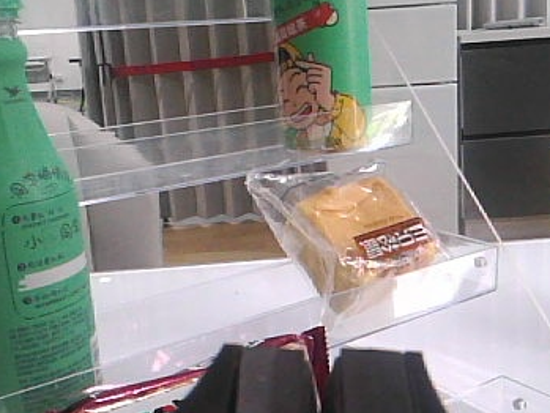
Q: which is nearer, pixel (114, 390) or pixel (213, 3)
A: pixel (114, 390)
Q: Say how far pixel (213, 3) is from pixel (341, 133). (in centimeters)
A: 13.5 cm
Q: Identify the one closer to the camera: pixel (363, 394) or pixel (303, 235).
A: pixel (363, 394)
